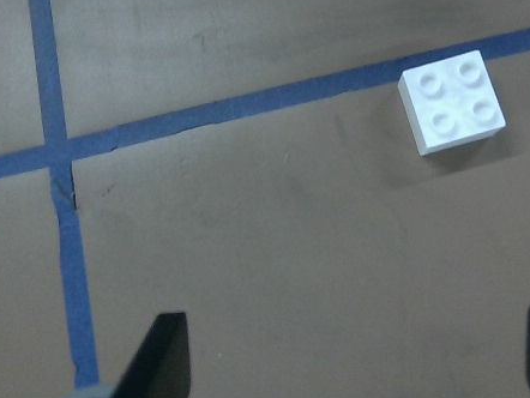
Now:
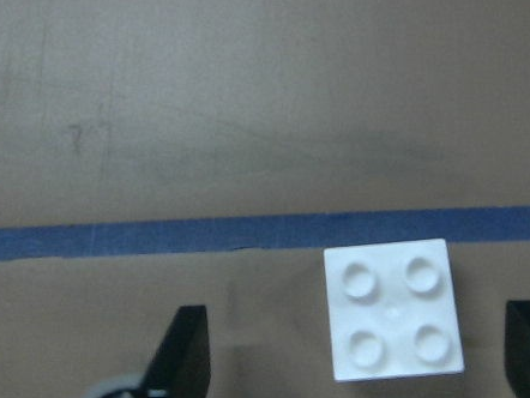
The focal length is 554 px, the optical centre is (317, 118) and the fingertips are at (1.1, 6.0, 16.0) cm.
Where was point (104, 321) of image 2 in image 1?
[256, 159]
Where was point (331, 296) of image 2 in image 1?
[414, 98]
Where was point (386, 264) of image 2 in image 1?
[445, 72]
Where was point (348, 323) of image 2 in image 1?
[429, 112]
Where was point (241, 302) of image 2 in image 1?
[347, 127]
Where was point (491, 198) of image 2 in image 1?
[499, 28]
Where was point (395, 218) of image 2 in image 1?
[439, 53]
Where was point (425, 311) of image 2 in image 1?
[475, 94]
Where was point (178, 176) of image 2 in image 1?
[282, 55]
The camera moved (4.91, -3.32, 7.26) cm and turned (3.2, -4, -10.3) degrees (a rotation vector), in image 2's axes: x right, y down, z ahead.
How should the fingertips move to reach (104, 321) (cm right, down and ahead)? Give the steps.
Same point in image 1: (256, 159)
Lens distortion: small
Without the rotation = (256, 159) rotated by (-3.2, 4, 10.3) degrees = (285, 182)
Disparity in x = 285 - 104 = 181 px
Pixels from centre = 285 - 317 = -32 px
Depth = (focal length * move right - pixels from centre * move ahead) / disparity = (554 * 4.91 - (-32) * 7.26) / 181 = (2720.14 - (-232.32)) / 181 = 2952.46 / 181 = 16.3 cm
Right of the camera = (x - centre x) * depth / focal length = (104 - 317) * 16.3 / 554 = -6.3 cm
Down from the camera = (y - centre y) * depth / focal length = (321 - 118) * 16.3 / 554 = 6.0 cm
Offset = (right, down, depth) - fingertips = (-6.3, 6.0, 16.3) - (1.1, 6.0, 16.0) = (-7.4, 0.0, 0.3) cm
Would the fingertips close on that exact spot? no
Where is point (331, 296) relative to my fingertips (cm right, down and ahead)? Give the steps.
Same point in image 1: (414, 98)
Lens distortion: small
Without the rotation = (414, 98) rotated by (-3.2, 4, 10.3) degrees = (454, 150)
Disparity in y = 150 - 296 = -146 px
Pixels from centre = 150 - 118 = 32 px
Depth = (focal length * move down - pixels from centre * move ahead) / disparity = (554 * (-3.32) - 32 * 7.26) / (-146) = (-1839.28 - 232.32) / (-146) = -2071.6 / (-146) = 14.2 cm
Right of the camera = (x - centre x) * depth / focal length = (331 - 317) * 14.2 / 554 = 0.4 cm
Down from the camera = (y - centre y) * depth / focal length = (296 - 118) * 14.2 / 554 = 4.6 cm
Offset = (right, down, depth) - fingertips = (0.4, 4.6, 14.2) - (1.1, 6.0, 16.0) = (-0.7, -1.4, -1.8) cm
Would the fingertips close on that exact spot? maybe
